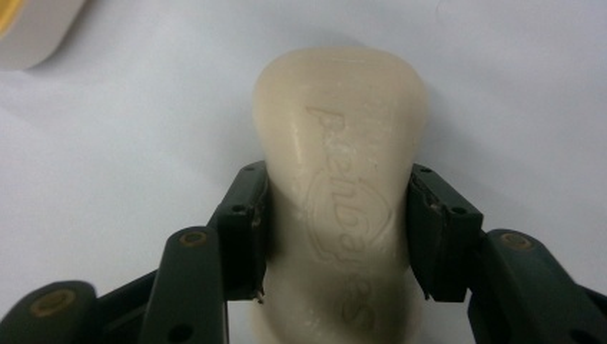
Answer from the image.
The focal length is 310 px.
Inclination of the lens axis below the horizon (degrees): 89
